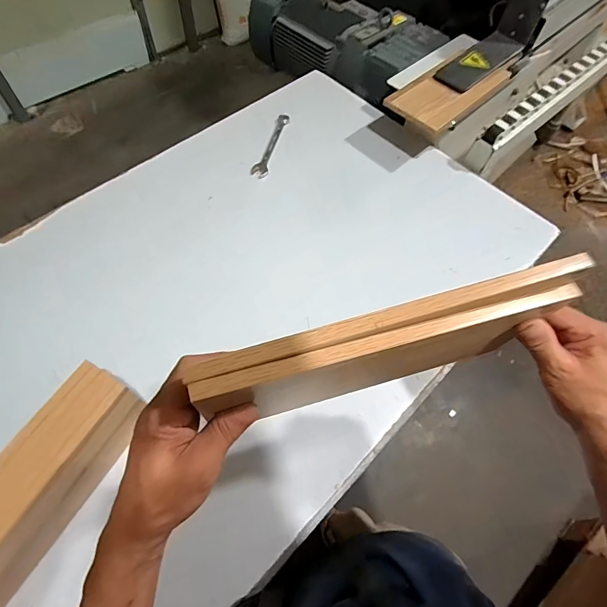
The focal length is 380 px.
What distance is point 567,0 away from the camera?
3.463 feet

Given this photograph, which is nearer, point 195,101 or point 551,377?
point 551,377

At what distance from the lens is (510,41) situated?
92.0cm

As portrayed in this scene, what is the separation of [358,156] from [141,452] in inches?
29.93

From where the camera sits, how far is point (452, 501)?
4.681 ft

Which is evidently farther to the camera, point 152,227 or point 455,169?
point 455,169

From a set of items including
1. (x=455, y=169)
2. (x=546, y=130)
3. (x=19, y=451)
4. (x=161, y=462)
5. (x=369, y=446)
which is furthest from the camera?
(x=546, y=130)

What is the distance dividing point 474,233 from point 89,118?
7.771ft

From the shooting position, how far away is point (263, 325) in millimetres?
809

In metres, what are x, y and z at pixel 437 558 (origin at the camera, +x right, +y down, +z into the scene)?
(0.159, 0.303, 0.452)

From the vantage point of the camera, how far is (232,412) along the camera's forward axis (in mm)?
281

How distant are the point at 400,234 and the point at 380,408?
13.92 inches

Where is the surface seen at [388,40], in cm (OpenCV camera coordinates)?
(22.4, -69.0, 99.8)

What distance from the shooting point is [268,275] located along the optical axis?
80.8 cm

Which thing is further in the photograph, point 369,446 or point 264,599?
point 369,446

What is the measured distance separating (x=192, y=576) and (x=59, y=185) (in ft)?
7.613

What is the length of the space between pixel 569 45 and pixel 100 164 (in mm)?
2344

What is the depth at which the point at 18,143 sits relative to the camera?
1.978m

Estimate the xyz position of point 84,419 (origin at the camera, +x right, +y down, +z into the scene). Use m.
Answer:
(-0.239, 0.126, 0.415)

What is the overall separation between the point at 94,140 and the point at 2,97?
45.9 centimetres

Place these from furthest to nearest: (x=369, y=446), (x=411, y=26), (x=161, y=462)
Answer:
(x=411, y=26), (x=369, y=446), (x=161, y=462)

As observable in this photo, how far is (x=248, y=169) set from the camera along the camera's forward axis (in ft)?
2.602

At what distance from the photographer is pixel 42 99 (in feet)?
7.190
